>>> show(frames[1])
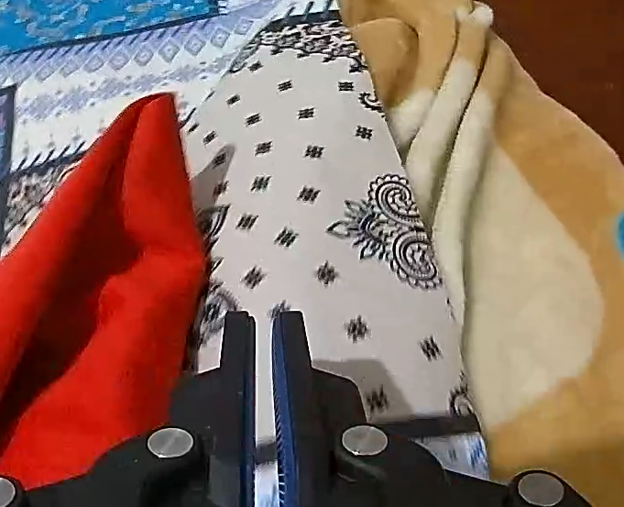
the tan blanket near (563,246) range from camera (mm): 194
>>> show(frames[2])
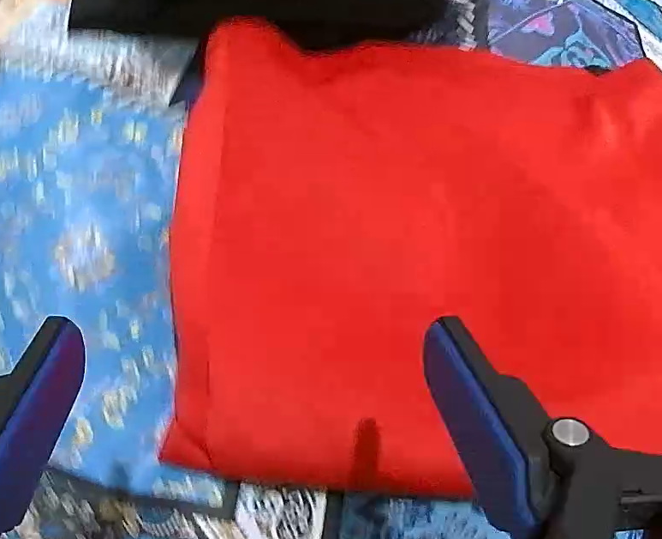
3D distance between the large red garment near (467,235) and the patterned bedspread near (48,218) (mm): 199
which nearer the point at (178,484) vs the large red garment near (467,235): point at (178,484)
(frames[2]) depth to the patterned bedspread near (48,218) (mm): 225
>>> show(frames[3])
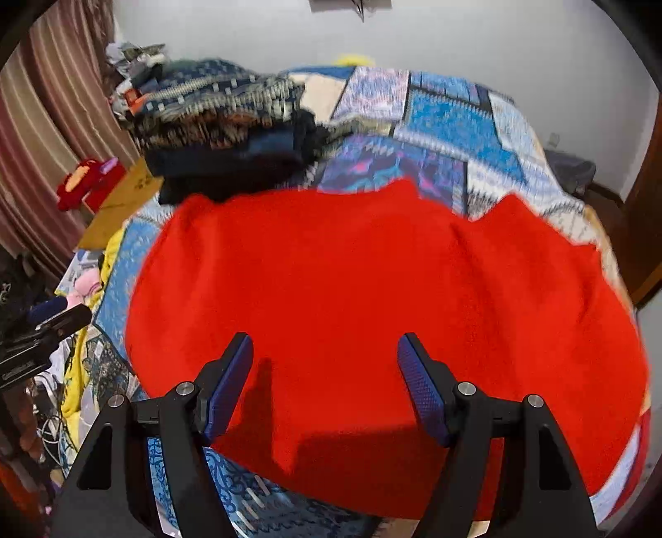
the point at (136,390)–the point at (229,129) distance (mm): 324
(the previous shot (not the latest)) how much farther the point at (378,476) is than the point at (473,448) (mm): 85
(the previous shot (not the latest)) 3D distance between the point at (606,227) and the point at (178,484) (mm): 236
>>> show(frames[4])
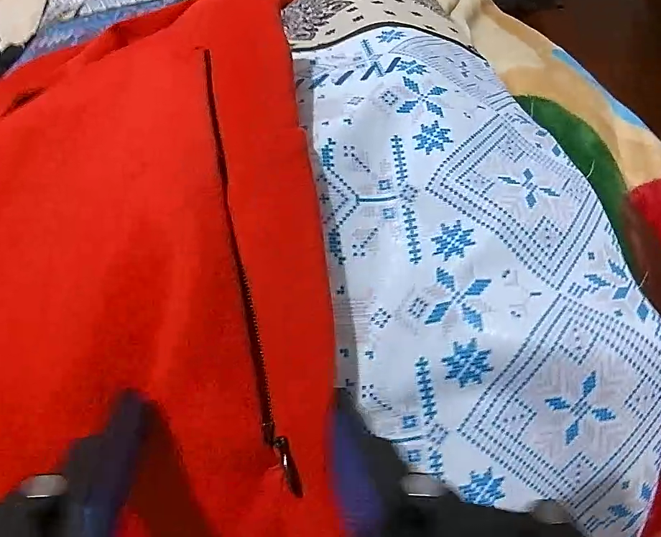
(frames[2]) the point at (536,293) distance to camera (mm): 223
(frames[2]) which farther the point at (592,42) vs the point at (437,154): point at (592,42)
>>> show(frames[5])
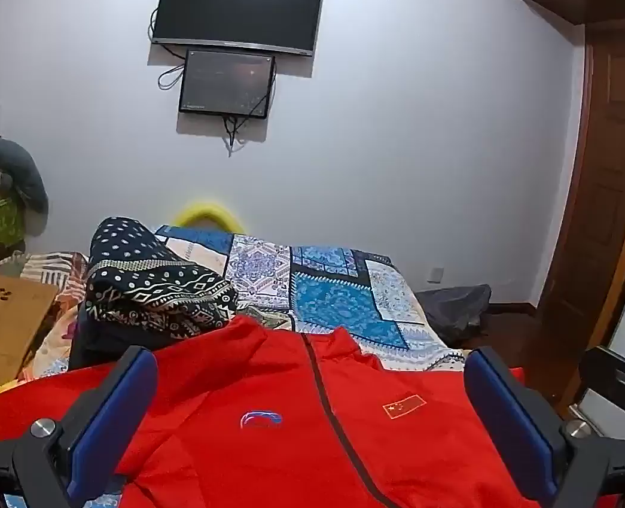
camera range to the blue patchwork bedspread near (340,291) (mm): 937
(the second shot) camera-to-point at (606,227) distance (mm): 246
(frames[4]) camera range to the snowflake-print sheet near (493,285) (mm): 117
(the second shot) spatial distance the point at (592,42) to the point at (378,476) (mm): 381
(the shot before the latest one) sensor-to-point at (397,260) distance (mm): 126
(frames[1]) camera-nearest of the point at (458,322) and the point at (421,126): point at (458,322)
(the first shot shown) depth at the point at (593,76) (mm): 850
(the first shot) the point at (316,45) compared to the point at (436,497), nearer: point at (436,497)
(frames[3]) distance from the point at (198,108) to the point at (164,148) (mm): 89
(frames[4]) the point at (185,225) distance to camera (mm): 122
